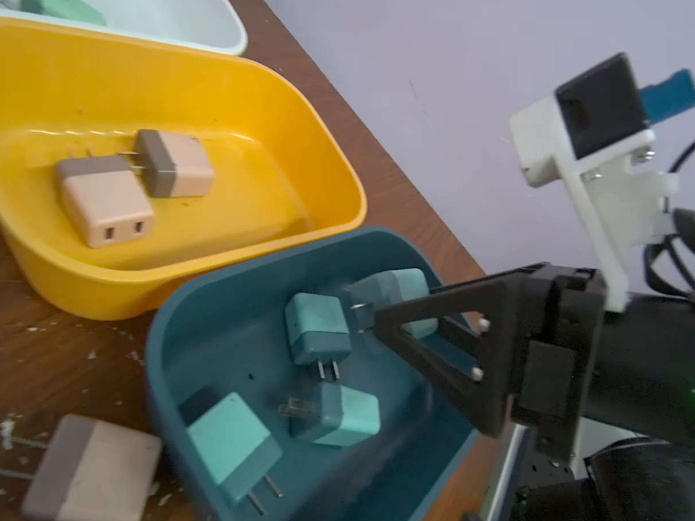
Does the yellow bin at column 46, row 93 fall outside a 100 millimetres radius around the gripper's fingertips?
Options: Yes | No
Yes
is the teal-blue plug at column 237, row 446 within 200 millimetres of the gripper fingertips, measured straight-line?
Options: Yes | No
Yes
